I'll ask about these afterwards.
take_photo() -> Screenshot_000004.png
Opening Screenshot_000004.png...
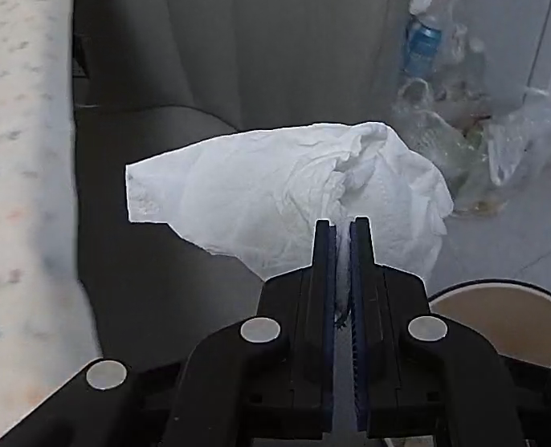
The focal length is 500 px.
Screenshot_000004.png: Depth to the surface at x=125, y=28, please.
Around 58.0 cm.
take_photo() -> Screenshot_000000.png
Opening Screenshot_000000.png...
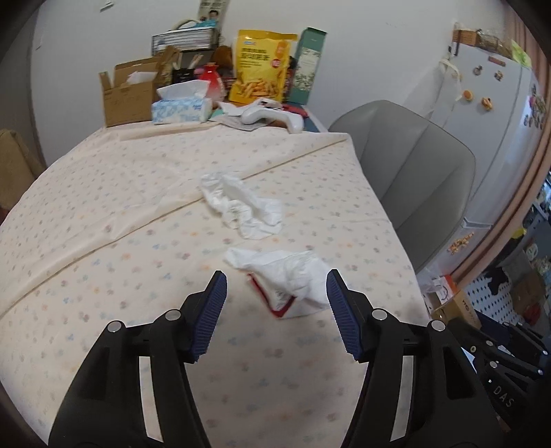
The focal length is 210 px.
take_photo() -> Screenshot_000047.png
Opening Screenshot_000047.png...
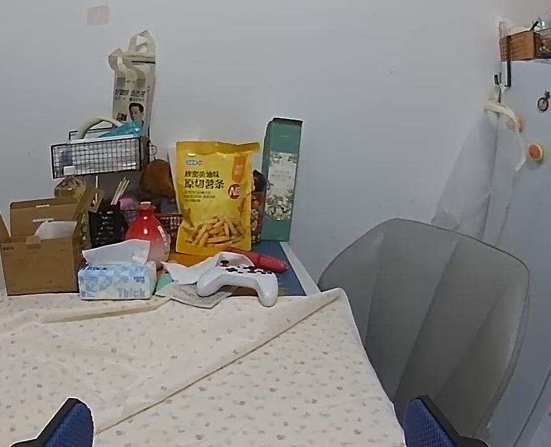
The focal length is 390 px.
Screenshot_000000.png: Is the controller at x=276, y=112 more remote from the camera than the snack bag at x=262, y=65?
No
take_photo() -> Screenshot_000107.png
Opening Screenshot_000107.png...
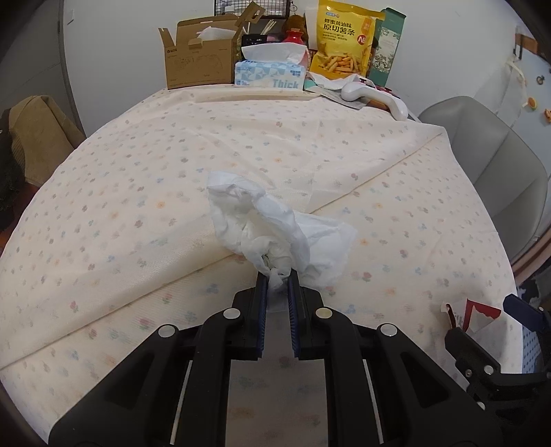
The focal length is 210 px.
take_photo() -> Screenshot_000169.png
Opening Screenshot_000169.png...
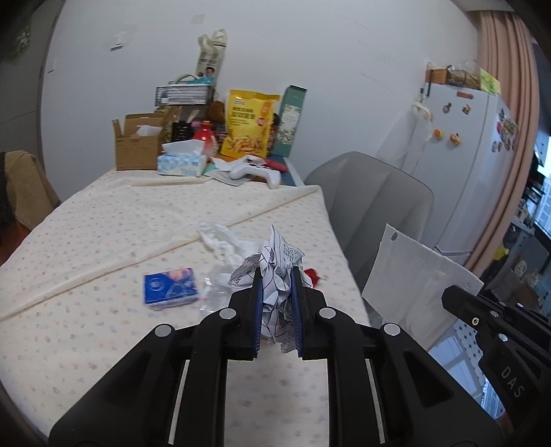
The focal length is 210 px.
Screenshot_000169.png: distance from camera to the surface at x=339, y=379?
Estimated at 4.6 cm.
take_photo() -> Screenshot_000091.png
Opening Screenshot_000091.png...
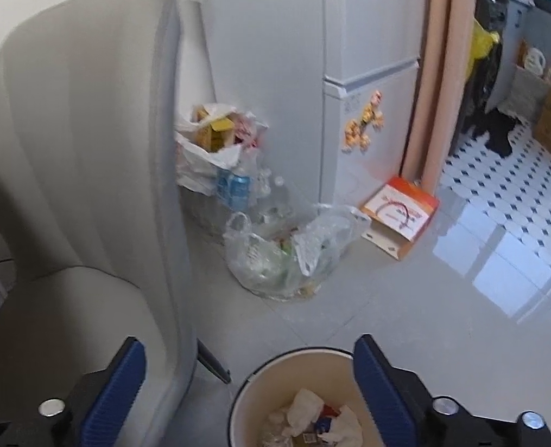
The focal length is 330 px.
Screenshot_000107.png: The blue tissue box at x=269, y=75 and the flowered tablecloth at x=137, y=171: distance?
roughly 31.0 cm
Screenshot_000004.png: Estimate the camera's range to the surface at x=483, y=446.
It's about 5.6 cm away.
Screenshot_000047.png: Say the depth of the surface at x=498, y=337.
The surface at x=498, y=337 sits about 57.2 cm away.
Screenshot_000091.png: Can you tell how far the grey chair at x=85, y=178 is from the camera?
43.4 cm from the camera.
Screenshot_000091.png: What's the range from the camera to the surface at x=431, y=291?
About 101.1 cm.
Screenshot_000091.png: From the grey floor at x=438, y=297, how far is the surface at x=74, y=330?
Around 102.8 cm, point to point.
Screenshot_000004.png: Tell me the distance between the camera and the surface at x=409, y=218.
It's about 15.0 cm away.
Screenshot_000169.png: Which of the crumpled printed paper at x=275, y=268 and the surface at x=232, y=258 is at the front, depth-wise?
It looks like the crumpled printed paper at x=275, y=268 is nearer.
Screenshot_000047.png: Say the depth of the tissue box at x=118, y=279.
Roughly 66.9 cm.
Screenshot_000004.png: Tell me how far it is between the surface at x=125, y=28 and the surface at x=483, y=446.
~63.1 cm
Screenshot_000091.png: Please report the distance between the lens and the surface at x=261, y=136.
Somewhere near 106.6 cm.
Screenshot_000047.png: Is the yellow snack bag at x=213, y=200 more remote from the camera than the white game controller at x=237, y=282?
Yes
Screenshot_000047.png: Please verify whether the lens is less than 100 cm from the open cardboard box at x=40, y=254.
Yes
